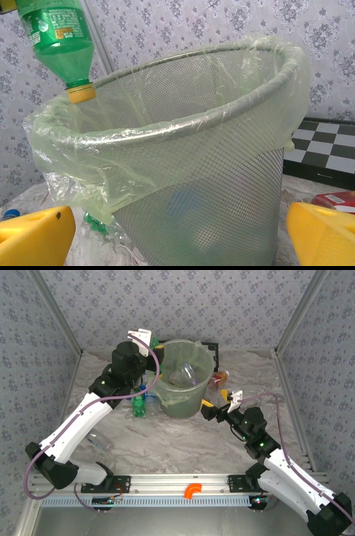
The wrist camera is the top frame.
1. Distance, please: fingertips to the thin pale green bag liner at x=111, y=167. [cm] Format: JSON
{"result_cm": 7.1}
